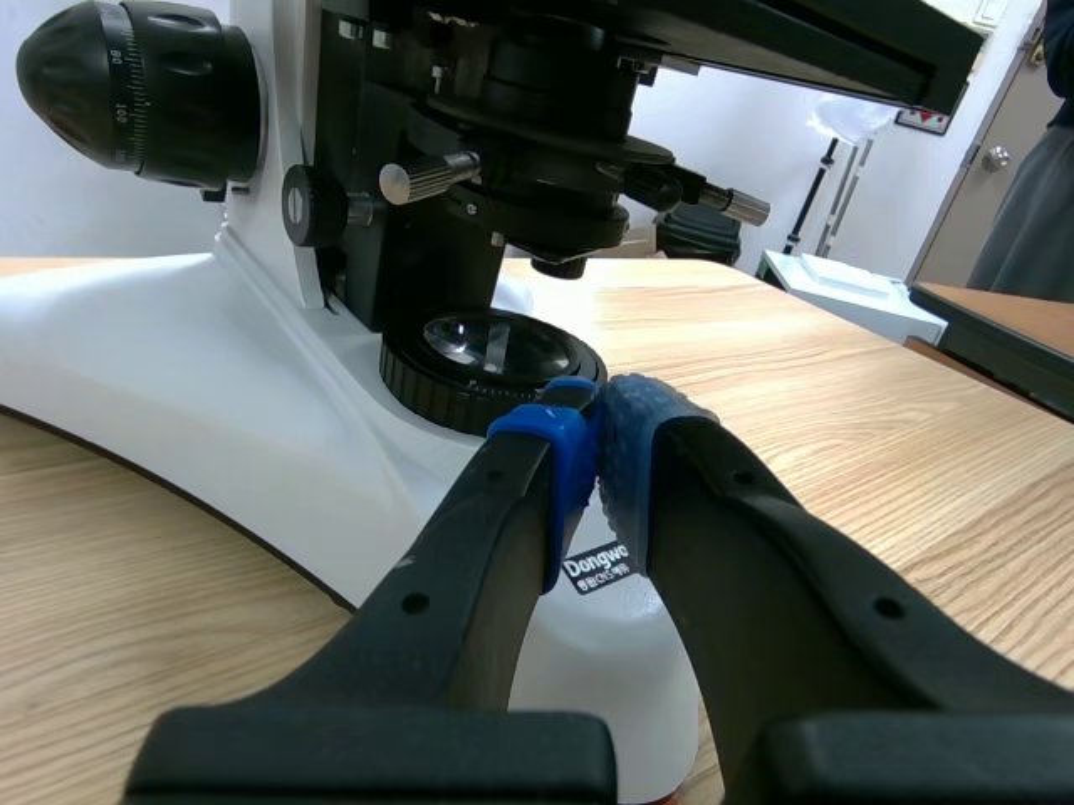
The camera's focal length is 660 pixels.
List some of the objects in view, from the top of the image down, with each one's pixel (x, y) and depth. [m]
black bag: [690, 230]; 2.165 m
beige door: [950, 252]; 2.680 m
white box: [878, 304]; 1.674 m

